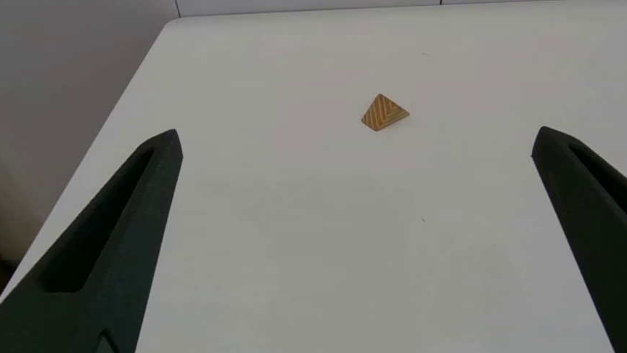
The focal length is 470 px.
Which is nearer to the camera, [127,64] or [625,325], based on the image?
[625,325]

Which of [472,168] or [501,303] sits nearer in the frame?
[501,303]

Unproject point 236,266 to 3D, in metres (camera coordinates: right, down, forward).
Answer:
(-0.057, 0.067, 0.354)

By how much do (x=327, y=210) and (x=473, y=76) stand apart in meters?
0.27

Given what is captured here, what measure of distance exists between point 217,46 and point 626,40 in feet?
1.75

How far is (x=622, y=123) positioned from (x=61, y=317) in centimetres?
52.0

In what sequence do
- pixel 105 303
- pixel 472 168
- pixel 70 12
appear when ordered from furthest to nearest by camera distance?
1. pixel 70 12
2. pixel 472 168
3. pixel 105 303

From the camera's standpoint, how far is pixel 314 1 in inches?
27.29

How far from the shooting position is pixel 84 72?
2.578 feet

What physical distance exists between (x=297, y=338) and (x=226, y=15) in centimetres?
54.0

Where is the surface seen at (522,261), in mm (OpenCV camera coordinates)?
(154, 62, 341)

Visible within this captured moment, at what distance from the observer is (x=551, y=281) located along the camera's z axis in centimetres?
32.6

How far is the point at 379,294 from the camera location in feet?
1.08

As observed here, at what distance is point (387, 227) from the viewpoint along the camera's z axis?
37.4cm

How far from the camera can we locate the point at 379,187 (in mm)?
407

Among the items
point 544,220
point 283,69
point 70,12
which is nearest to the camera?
point 544,220

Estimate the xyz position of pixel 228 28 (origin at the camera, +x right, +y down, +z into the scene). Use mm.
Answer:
(-122, -211, 667)

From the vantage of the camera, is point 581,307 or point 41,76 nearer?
point 581,307

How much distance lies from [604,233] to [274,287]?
0.27m

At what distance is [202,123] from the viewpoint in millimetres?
495

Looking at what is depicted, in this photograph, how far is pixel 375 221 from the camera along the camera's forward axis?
37.9 centimetres

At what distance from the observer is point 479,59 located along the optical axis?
0.56 m

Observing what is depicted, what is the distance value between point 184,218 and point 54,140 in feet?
2.07
